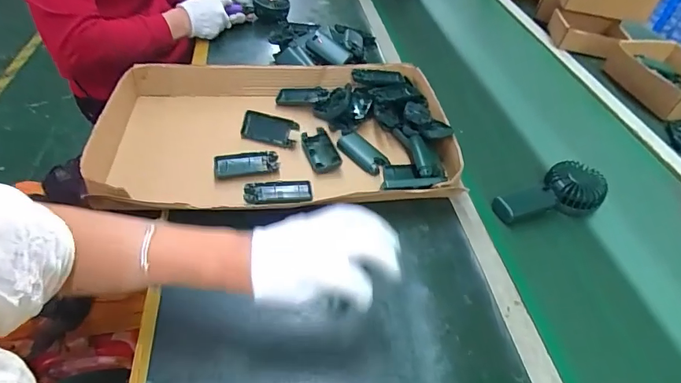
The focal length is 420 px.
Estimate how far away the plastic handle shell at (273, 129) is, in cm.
69.2
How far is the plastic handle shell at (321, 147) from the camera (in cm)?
67.5
